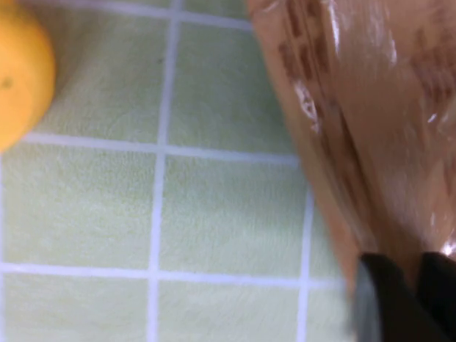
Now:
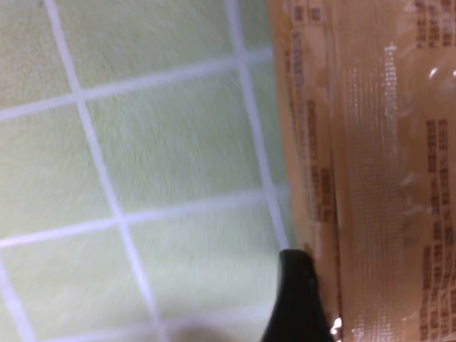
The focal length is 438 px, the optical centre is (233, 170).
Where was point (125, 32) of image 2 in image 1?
[227, 110]
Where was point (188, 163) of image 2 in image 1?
[238, 236]
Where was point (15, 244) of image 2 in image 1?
[29, 271]
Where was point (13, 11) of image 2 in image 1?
[132, 58]
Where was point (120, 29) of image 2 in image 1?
[224, 106]
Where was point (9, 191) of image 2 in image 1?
[49, 216]
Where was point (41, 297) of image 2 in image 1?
[32, 333]
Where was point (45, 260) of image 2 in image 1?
[55, 295]
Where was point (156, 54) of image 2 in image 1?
[247, 136]
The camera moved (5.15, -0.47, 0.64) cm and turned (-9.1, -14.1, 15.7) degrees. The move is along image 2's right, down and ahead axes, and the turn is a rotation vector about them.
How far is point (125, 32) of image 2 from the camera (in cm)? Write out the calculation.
Same point in image 1: (227, 110)
Lens distortion: small
With the camera's turn undone = (227, 110) rotated by (9.1, 14.1, -15.7) degrees = (310, 24)
Parallax in x = 310 - 125 = 185 px
Pixels from centre = 310 - 233 = 77 px
Depth = (focal length * move right - pixels from centre * move ahead) / parallax = (438 * 5.15 - 77 * 0.64) / 185 = (2255.7 - 49.28) / 185 = 2206.42 / 185 = 11.9 cm
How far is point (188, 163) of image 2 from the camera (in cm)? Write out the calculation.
Same point in image 1: (238, 236)
Lens distortion: small
With the camera's turn undone = (238, 236) rotated by (9.1, 14.1, -15.7) degrees = (355, 149)
Parallax in x = 355 - 188 = 167 px
Pixels from centre = 355 - 233 = 122 px
Depth = (focal length * move right - pixels from centre * move ahead) / parallax = (438 * 5.15 - 122 * 0.64) / 167 = (2255.7 - 78.08) / 167 = 2177.62 / 167 = 13.0 cm
